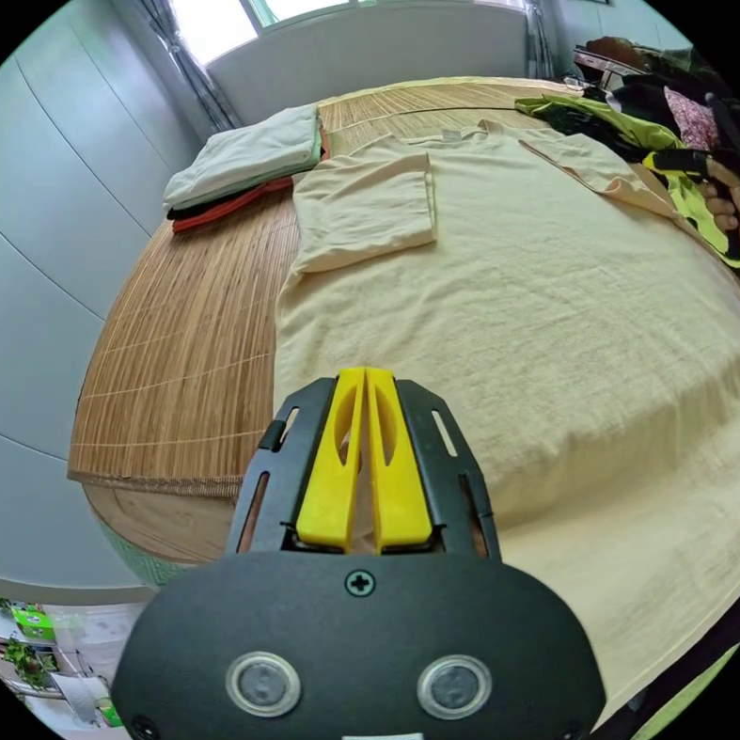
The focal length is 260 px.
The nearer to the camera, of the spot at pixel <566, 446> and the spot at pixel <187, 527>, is the spot at pixel <566, 446>.
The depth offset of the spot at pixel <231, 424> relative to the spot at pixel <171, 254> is -19.2 cm.
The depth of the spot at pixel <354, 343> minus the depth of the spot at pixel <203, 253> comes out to -17.3 cm.
